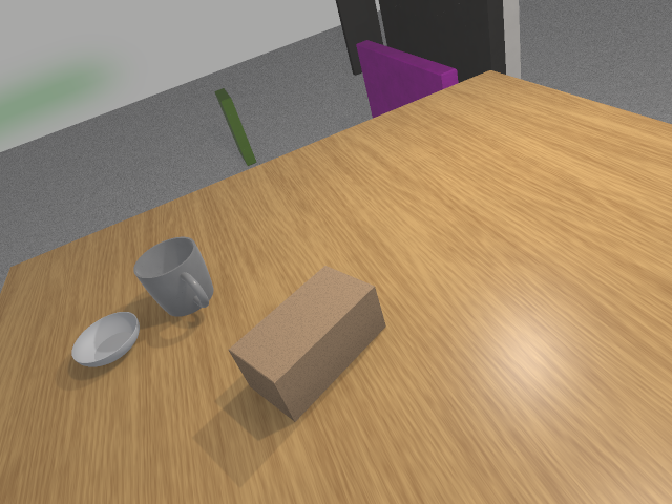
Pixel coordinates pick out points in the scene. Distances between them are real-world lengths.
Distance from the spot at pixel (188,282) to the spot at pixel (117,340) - 133 millimetres
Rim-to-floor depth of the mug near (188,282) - 66 millimetres
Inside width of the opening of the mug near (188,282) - 74 millimetres
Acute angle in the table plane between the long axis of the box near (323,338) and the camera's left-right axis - 46°
